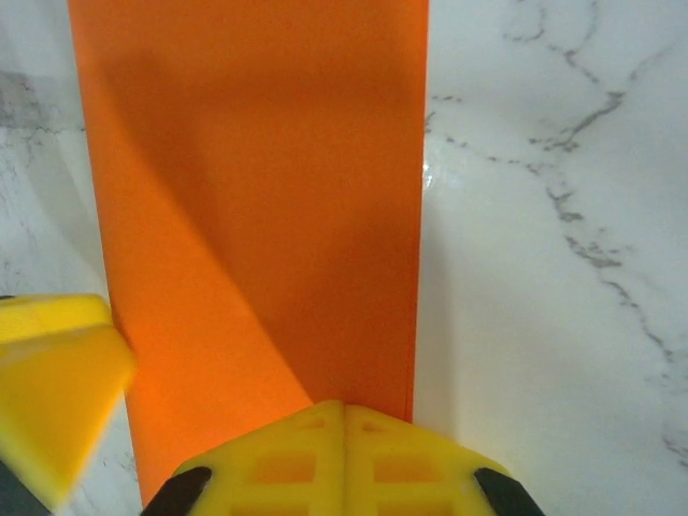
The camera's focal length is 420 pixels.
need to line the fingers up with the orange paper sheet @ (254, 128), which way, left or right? Left
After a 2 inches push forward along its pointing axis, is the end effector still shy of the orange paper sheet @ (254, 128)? No
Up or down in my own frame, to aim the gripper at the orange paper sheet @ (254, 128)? Up
